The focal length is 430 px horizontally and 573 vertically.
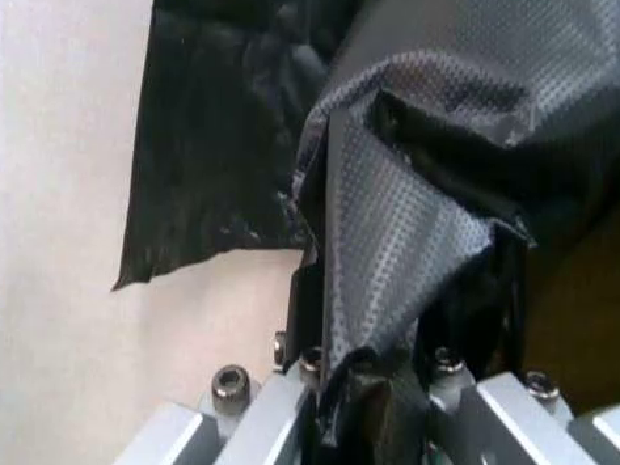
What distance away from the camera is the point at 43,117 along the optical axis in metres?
0.289

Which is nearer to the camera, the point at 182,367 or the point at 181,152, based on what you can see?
the point at 181,152

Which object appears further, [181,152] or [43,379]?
[43,379]

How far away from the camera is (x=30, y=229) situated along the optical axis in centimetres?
31.1

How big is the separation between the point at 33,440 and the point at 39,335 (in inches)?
3.40

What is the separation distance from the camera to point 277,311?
397 mm

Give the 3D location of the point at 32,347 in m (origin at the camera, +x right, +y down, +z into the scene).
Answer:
(-0.225, 0.070, 0.343)

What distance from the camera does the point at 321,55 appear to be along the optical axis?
317 mm

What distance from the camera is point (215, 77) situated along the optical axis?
0.866 feet

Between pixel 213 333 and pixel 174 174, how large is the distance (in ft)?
0.500

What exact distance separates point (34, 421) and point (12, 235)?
0.446ft

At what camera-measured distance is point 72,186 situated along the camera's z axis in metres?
0.309

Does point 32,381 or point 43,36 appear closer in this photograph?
point 43,36

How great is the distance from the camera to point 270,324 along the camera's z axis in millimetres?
400

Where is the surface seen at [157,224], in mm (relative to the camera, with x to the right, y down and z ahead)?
(-95, -4, 269)

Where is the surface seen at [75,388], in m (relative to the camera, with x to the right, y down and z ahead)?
(-0.203, 0.102, 0.365)

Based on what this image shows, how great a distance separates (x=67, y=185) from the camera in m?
0.308

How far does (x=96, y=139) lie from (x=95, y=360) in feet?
0.485

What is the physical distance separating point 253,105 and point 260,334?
17.6 cm

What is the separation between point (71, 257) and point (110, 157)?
0.069 metres

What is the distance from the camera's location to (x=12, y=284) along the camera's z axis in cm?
32.1
